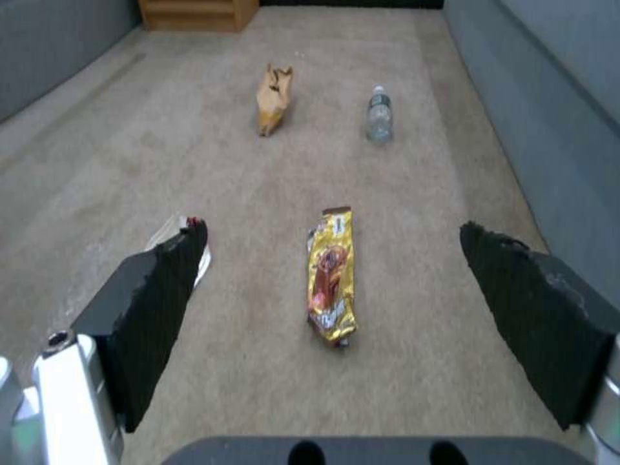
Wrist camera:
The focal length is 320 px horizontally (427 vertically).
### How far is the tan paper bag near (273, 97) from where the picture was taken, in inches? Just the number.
29.2

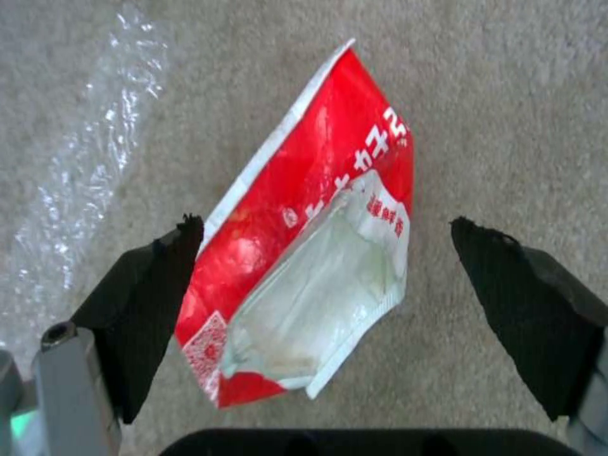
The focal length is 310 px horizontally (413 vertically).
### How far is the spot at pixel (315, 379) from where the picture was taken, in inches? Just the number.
6.3

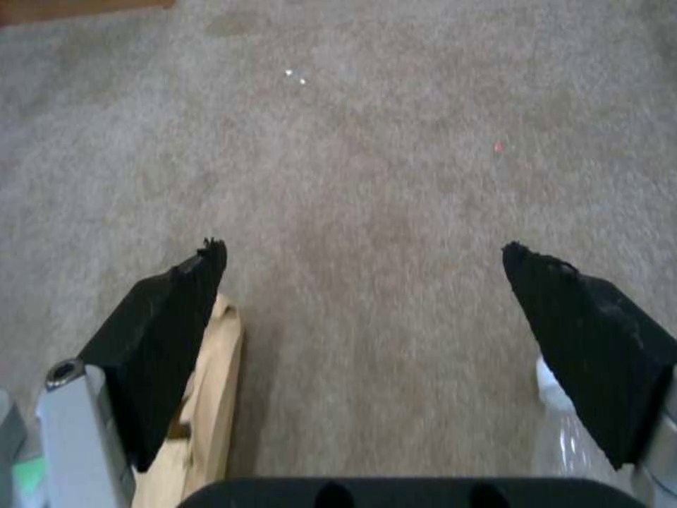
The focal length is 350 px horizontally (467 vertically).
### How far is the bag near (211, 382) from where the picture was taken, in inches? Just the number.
9.3

